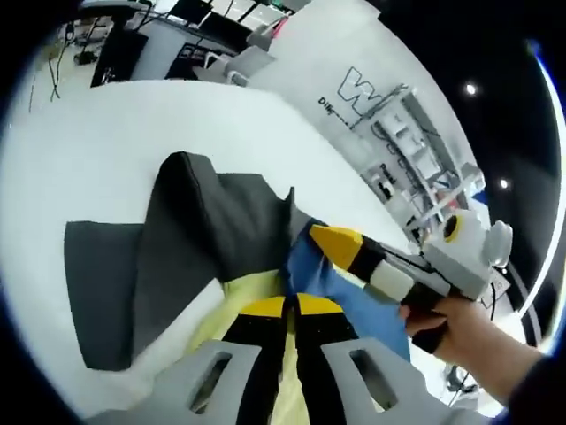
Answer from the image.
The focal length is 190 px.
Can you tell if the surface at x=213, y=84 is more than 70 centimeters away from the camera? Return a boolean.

False

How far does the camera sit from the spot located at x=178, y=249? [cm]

10.7 centimeters.

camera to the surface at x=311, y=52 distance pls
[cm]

176.1 centimeters.

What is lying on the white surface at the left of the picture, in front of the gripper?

It is a piece of dark grey fabric.

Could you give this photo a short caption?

Two yellow-tipped grippers work with pieces of cloth on a white table in a workspace.

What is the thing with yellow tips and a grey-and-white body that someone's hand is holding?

It looks like a hand-held gripper.

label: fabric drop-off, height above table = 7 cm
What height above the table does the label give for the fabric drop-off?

The label gives a height of 7 cm.

